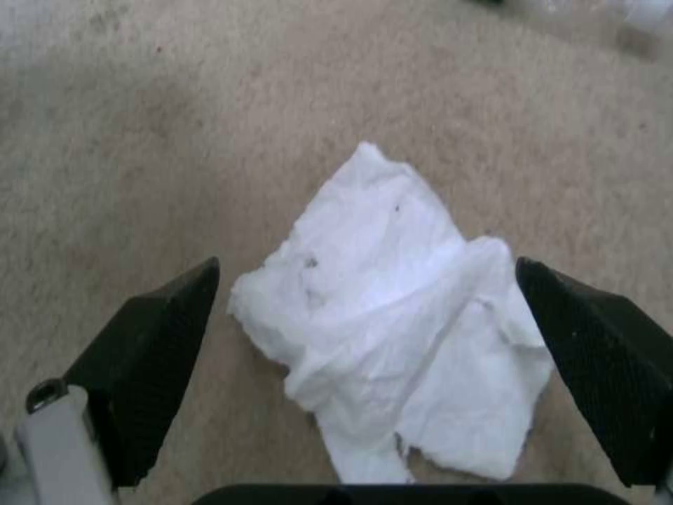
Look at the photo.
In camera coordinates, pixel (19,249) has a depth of 16.3 centimetres.
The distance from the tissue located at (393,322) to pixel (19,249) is 17.8 centimetres.
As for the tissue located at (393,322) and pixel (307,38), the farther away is pixel (307,38).
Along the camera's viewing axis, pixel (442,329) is 13.1 centimetres out.
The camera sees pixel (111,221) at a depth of 17.0 centimetres.
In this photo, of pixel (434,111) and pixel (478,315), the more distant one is pixel (434,111).
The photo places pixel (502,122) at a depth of 18.8 centimetres.
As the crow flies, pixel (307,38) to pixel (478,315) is 17.2 centimetres.
